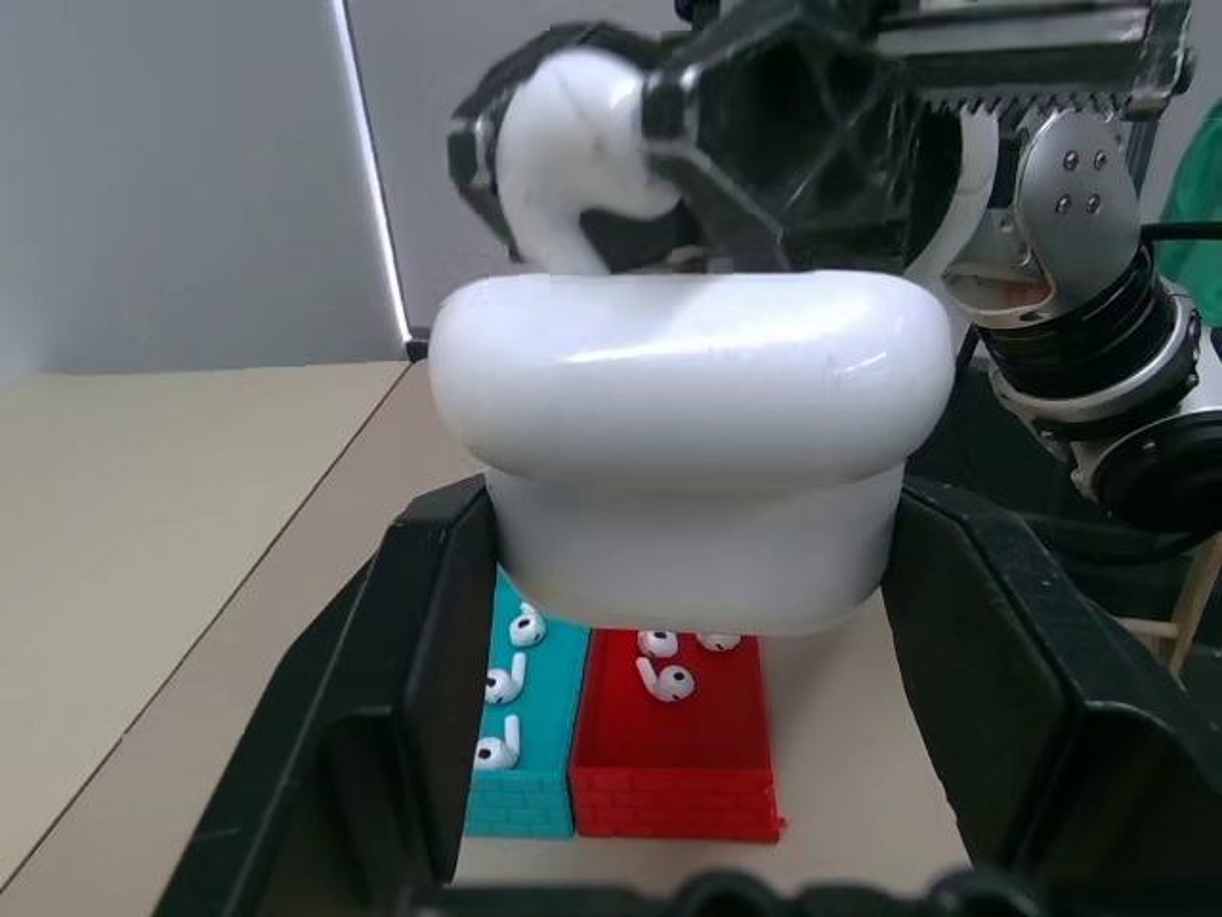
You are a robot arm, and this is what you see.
<question>check: width of the white case < 90 millimeters? Return JSON.</question>
<answer>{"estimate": true}</answer>
